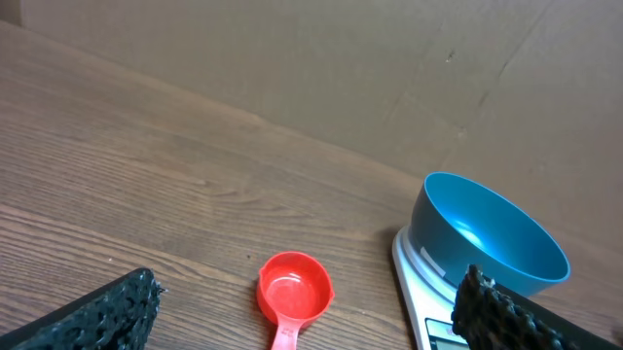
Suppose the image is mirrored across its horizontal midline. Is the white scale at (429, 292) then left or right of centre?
right
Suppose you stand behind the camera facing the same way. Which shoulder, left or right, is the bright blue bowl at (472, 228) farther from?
left
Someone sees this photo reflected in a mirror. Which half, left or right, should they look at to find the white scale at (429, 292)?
left
